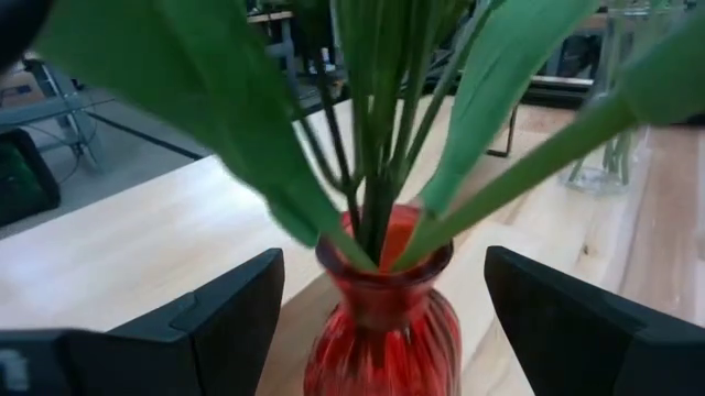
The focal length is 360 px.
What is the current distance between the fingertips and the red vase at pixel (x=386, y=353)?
About 0.026 meters from the red vase at pixel (x=386, y=353).
